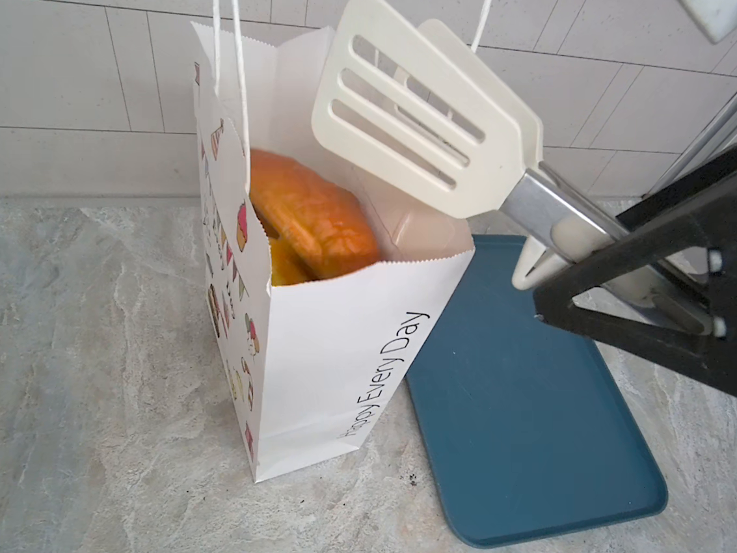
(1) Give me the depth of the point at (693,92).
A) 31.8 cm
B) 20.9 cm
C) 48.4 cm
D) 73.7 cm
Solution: D
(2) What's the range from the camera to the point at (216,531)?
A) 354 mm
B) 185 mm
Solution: A
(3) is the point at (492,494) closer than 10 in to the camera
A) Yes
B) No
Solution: B
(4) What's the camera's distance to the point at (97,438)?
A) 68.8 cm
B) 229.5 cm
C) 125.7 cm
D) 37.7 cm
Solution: D
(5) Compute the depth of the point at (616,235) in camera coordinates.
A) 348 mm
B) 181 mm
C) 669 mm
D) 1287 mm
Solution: B
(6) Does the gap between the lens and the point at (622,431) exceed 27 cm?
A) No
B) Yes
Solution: B
